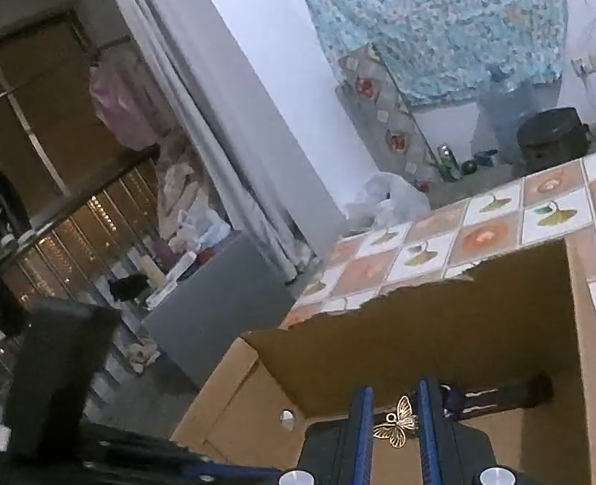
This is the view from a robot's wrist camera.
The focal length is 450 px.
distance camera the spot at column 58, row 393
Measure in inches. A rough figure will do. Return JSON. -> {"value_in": 7}
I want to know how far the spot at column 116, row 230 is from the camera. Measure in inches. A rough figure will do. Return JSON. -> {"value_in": 107}
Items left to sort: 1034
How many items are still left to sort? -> 1034 items.
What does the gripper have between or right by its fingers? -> A small gold butterfly-shaped piece is between its fingers.
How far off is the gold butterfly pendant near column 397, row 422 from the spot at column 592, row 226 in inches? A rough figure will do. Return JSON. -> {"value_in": 12}
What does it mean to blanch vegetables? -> Boil them briefly, then cool them in ice water.
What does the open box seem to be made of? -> Brown cardboard.
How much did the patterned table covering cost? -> The photo can't show its price.
